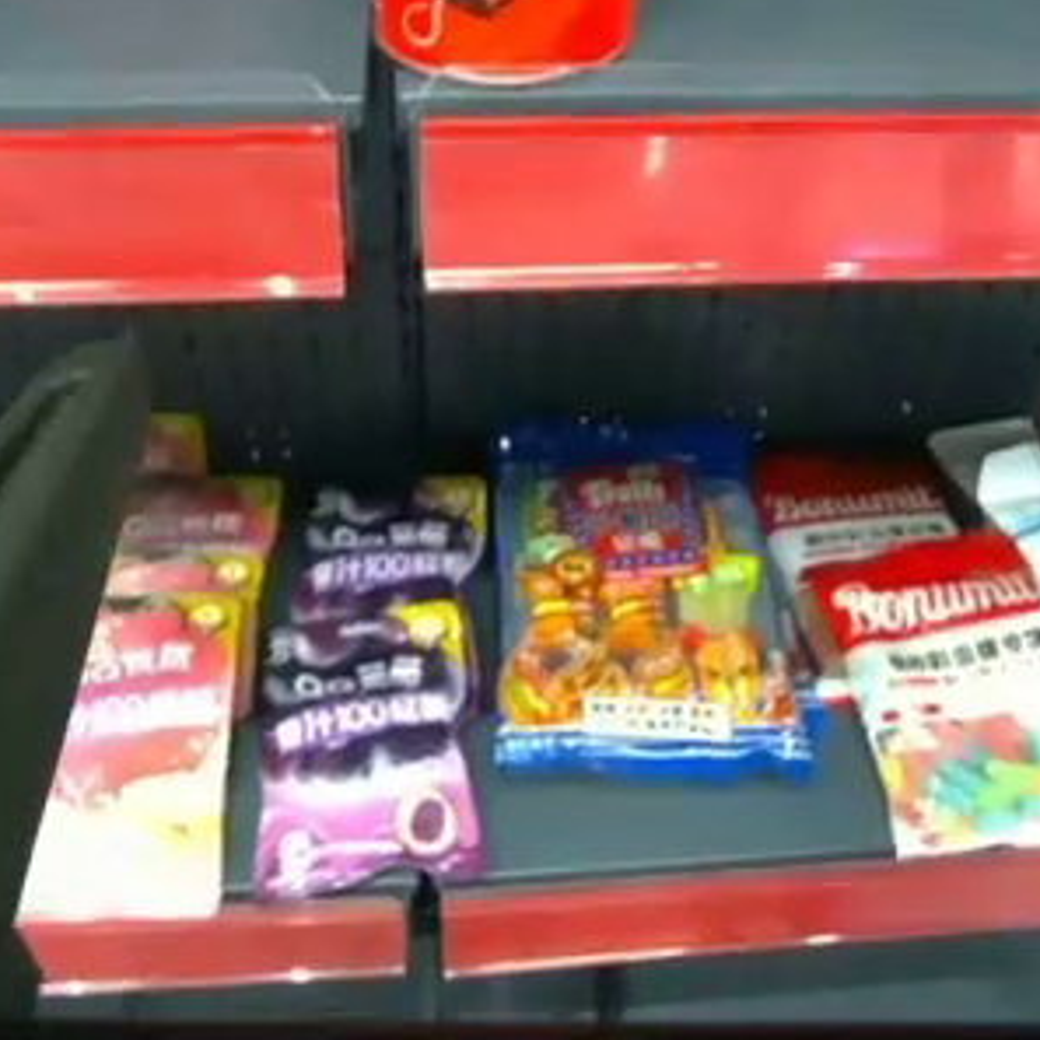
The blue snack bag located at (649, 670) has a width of 15.3 cm.
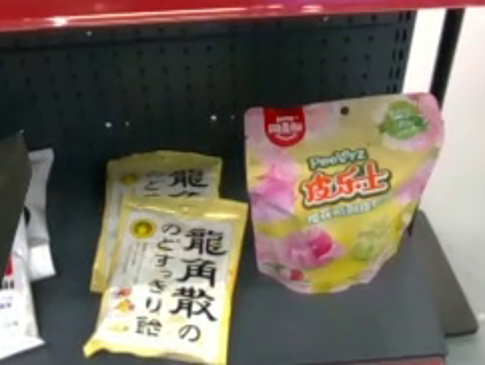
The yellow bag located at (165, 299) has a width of 11.8 cm.
